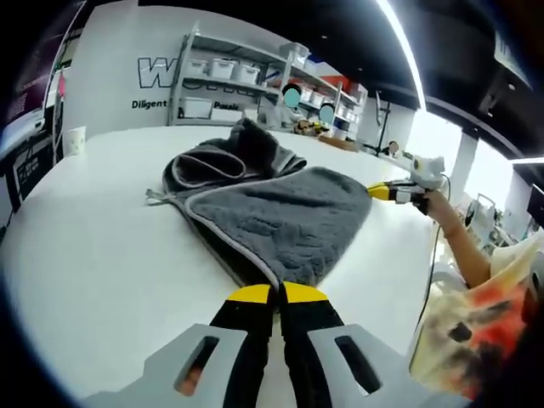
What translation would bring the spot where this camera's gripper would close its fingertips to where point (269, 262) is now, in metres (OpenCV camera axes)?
(-0.003, -0.005, 0.011)

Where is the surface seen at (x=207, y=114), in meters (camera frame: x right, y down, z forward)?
(-0.905, -1.199, 2.079)

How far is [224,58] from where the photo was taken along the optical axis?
1.978 metres

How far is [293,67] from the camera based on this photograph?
89.58 inches

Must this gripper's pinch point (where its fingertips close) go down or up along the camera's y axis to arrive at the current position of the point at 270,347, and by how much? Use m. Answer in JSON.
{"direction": "down", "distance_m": 0.042}

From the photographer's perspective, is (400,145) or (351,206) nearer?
(351,206)

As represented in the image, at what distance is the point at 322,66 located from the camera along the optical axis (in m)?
3.207

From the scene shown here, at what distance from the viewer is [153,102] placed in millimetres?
1743

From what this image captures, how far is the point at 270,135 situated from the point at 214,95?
8.754 feet

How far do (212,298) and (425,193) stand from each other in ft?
1.374

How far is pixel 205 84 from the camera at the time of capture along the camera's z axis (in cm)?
208.9

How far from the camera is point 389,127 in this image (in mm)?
4439

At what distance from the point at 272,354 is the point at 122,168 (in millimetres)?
401

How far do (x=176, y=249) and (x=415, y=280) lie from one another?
27.5 cm

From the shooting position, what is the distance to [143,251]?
0.429ft

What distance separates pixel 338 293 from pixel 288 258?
5.7 cm

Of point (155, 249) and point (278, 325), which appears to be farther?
point (155, 249)

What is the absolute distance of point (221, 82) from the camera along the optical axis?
1757 millimetres

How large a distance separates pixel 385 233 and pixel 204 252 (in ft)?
0.871

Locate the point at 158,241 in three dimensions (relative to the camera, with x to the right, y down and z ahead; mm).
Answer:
(-115, 37, 148)

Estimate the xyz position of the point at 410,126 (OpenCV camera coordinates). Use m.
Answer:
(4.148, -2.386, 3.986)

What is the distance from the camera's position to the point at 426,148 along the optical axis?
3.779 metres

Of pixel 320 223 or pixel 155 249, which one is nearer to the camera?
pixel 155 249

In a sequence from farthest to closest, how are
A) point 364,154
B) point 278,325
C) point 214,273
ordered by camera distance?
1. point 364,154
2. point 214,273
3. point 278,325

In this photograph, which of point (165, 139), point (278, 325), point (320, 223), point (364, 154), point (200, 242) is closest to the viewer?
point (278, 325)

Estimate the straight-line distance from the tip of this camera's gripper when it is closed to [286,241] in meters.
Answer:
0.047

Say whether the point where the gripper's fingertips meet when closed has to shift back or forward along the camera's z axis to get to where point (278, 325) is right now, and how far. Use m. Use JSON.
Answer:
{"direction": "back", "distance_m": 0.020}
